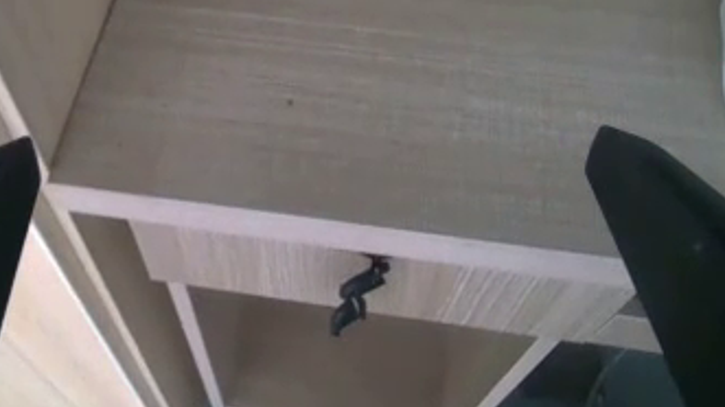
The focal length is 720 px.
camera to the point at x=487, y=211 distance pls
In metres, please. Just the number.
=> 0.371
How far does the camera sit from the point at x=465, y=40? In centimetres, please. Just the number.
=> 42.6
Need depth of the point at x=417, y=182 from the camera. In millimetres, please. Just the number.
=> 375
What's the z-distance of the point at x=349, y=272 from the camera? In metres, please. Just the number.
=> 0.428
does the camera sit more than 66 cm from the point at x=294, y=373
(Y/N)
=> Y
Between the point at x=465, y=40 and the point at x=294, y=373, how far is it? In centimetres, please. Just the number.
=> 59.8
